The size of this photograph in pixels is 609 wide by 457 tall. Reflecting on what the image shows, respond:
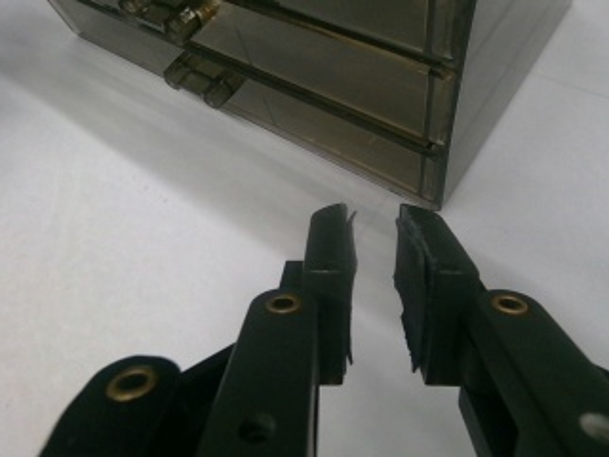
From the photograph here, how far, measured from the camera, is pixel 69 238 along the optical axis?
0.611 ft

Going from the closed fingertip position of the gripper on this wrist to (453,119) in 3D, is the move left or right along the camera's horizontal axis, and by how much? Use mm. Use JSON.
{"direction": "right", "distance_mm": 22}

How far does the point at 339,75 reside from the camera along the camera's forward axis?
127mm

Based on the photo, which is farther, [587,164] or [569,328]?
[587,164]

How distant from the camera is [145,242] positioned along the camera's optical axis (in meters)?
0.177

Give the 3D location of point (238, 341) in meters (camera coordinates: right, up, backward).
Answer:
(-0.010, -0.017, -0.063)

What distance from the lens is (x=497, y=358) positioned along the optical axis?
0.059m

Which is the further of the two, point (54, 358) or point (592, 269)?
point (54, 358)

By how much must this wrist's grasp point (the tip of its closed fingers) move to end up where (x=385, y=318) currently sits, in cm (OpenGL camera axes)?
(1.0, -2.5, -3.0)

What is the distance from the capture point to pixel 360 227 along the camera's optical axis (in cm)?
15.9

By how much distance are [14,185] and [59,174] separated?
2.3 cm

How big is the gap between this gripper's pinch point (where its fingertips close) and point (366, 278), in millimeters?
40

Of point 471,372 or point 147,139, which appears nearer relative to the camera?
point 471,372

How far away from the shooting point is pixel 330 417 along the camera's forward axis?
0.131m

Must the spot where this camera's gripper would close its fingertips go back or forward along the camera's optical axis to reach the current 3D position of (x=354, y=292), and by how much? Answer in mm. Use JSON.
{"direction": "forward", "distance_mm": 37}

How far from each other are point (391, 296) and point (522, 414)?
9.3 cm

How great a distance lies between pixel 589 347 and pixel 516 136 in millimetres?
85

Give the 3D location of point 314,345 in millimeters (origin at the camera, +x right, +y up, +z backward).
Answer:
(2, -18, -62)

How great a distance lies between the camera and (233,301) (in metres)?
0.157

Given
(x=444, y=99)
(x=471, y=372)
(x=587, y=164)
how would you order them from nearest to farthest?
(x=471, y=372)
(x=444, y=99)
(x=587, y=164)

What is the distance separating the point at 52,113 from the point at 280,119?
133 millimetres

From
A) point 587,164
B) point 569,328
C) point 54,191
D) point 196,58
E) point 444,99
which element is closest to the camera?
point 444,99

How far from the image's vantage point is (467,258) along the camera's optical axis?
7.7 cm

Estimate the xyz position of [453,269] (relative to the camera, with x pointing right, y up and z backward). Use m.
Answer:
(0.027, -0.007, -0.073)

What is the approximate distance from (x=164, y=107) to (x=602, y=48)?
8.11 inches

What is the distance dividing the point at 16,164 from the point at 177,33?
12.0cm

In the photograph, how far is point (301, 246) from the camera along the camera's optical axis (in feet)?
0.526
